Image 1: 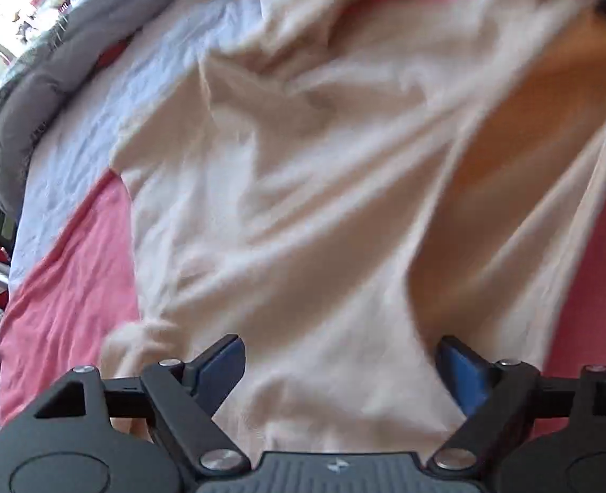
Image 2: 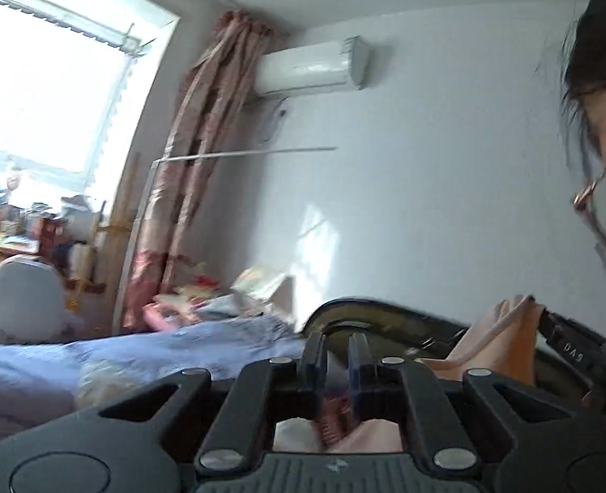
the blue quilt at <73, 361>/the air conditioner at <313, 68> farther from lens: the air conditioner
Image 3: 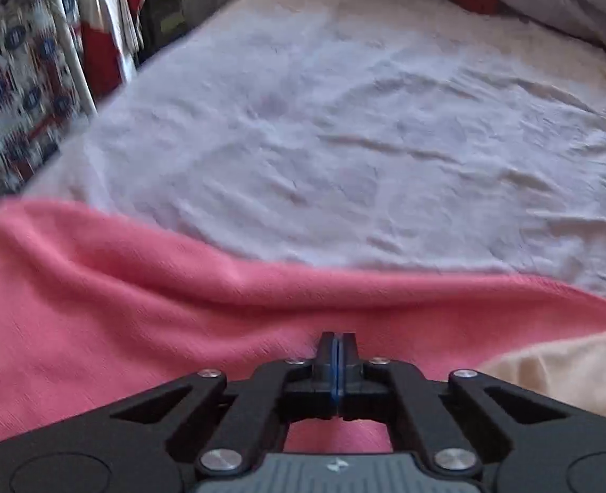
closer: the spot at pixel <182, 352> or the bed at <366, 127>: the spot at pixel <182, 352>
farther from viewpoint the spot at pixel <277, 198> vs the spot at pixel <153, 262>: the spot at pixel <277, 198>
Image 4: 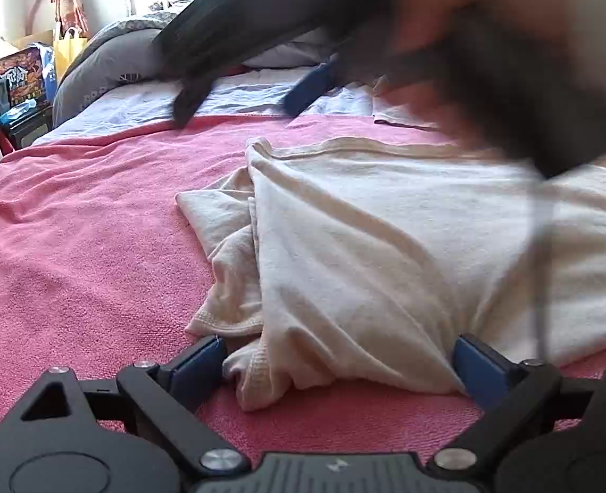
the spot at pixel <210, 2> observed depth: 13.5 cm
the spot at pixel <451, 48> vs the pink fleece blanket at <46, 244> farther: the pink fleece blanket at <46, 244>
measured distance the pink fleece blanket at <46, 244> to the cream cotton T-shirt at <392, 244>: 21.5 cm
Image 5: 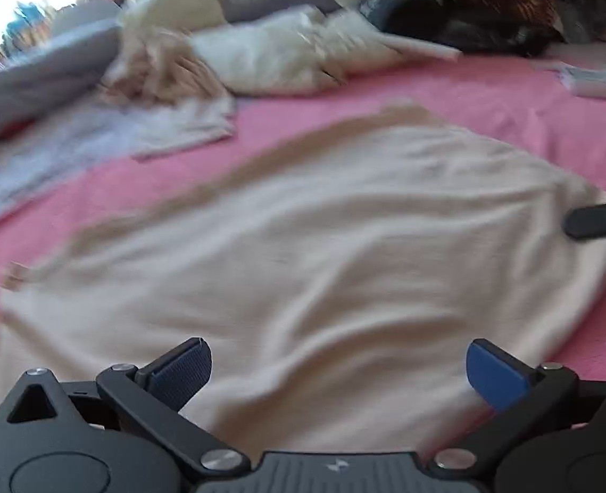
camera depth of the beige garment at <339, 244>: 21.6 cm
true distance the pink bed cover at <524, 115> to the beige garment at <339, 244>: 27.2 cm
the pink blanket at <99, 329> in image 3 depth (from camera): 15.6 cm
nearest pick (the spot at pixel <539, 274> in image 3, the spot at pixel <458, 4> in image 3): the spot at pixel <539, 274> in image 3
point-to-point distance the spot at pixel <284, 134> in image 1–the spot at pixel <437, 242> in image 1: 12.7 cm
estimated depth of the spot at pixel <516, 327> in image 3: 16.5 cm
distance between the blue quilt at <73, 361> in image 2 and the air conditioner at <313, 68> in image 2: 192.2 cm
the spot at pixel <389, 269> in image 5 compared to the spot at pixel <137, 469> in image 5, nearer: the spot at pixel <137, 469> in image 5
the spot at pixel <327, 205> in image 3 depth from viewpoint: 21.9 cm
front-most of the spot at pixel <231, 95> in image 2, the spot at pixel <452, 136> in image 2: the spot at pixel <452, 136> in image 2
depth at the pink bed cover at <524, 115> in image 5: 34.1 cm
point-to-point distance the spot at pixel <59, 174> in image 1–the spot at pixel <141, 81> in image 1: 20.0 cm
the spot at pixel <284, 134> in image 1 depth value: 24.5 cm
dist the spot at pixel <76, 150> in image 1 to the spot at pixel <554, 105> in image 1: 63.5 cm
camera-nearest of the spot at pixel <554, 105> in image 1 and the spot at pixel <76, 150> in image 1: the spot at pixel <554, 105> in image 1
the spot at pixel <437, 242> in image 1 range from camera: 16.4 cm
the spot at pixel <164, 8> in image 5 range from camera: 74.0 cm
